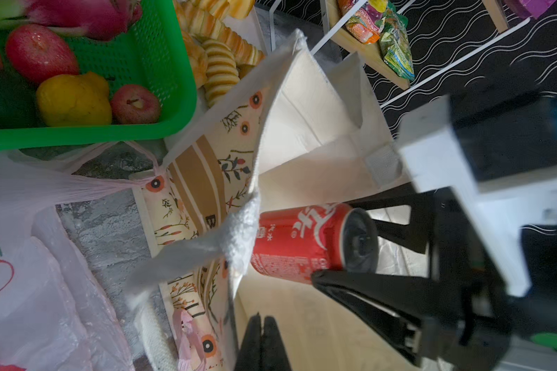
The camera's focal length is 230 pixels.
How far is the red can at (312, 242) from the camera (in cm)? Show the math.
Actual size: about 4.9 cm
Edges: (307, 206), (316, 270)
Size in pixels = sqrt((316 - 307)^2 + (270 - 206)^2) = 65 px
Distance = focal length * actual size / size in pixels = 230 * 4.9 / 65 = 17.3 cm
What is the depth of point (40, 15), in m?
0.264
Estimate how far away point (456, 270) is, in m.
0.125
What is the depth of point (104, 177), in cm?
30.8
